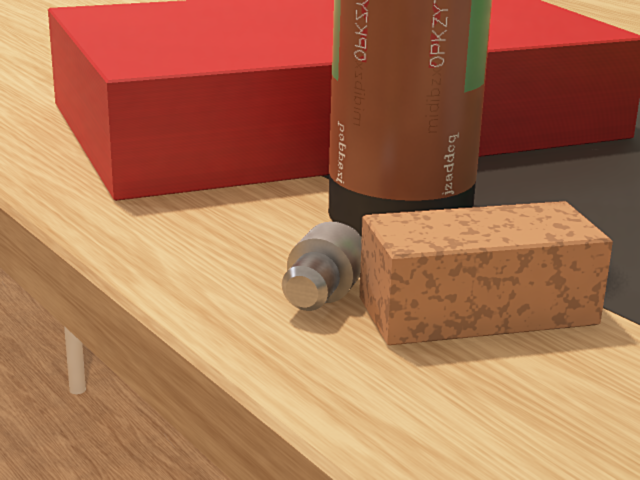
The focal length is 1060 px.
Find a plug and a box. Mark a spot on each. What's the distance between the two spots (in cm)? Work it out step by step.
Plug: at (322, 266), depth ≈ 29.2 cm
Box: at (272, 86), depth ≈ 37.8 cm
Difference across the image ≈ 6.5 cm
Depth difference = 37.8 − 29.2 = 8.6 cm
Distance = √(difference across the image² + depth difference²) = √(6.5² + 8.6²) = 10.8 cm
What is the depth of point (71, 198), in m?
0.375
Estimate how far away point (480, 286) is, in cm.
28.2
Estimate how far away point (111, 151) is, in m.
0.364
